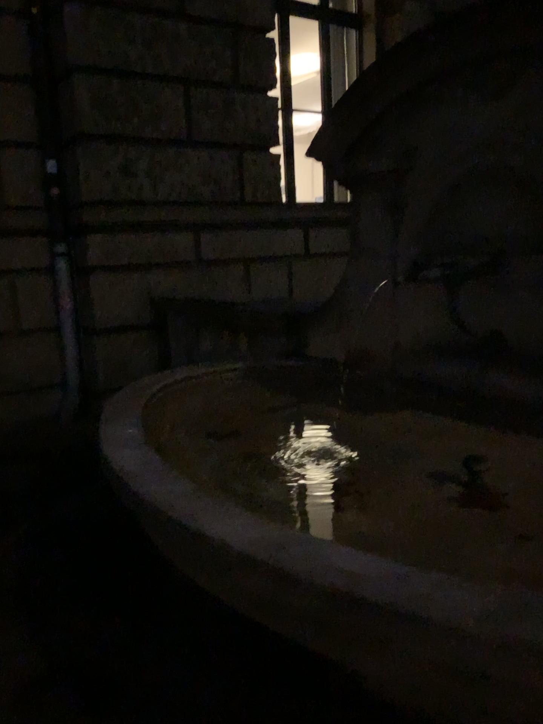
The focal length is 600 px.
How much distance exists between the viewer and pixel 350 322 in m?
3.08

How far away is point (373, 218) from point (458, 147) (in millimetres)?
512

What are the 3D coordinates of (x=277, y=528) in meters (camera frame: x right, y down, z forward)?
(0.02, 0.41, 1.40)

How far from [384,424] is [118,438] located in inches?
55.0

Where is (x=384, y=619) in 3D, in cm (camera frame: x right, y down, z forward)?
(22, 51, 116)

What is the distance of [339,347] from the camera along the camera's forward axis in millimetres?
3162

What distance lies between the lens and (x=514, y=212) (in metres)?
2.35

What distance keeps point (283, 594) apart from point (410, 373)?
166 cm

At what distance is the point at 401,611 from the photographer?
1.11 metres

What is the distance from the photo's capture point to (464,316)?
259 centimetres

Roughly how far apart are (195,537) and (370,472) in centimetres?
168

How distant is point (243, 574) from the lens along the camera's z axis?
140 centimetres

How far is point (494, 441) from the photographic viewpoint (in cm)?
255

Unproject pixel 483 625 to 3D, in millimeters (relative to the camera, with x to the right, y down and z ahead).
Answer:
(369, 469, 1045)

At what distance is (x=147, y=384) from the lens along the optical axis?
2.92 metres

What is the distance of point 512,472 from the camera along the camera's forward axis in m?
2.54

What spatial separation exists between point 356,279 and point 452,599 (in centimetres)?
206
